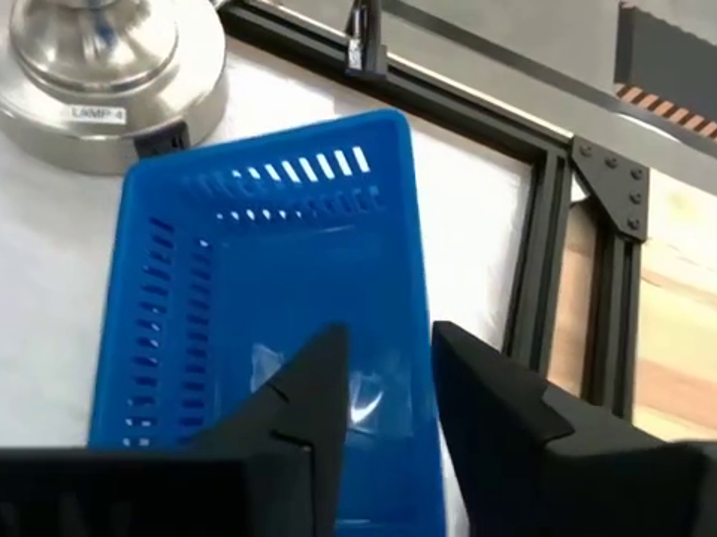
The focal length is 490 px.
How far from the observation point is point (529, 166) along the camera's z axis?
1.117 ft

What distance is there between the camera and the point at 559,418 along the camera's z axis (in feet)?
0.210

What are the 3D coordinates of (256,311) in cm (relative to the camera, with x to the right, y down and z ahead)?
(-4.5, 1.9, 21.7)

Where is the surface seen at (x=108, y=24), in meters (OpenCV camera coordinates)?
(-0.111, -0.108, 0.214)

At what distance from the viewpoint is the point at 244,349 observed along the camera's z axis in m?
0.213

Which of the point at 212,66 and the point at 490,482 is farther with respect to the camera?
the point at 212,66

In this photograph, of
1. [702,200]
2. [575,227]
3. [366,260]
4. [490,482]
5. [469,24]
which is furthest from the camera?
[469,24]

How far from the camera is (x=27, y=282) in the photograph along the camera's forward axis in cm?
23.5

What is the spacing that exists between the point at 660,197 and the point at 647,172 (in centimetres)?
3.6

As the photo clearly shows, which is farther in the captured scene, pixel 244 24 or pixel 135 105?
pixel 244 24

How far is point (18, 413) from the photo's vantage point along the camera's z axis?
0.707 feet

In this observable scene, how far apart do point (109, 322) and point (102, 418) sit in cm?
3.2

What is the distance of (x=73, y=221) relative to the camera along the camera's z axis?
0.250 metres

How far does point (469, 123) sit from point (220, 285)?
20.1 cm

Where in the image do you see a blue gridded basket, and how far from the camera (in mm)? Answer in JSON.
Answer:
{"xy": [254, 284], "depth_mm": 219}

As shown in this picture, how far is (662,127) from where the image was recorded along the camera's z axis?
5.807ft

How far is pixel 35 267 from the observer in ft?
0.779

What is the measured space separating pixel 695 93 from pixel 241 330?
2221 mm
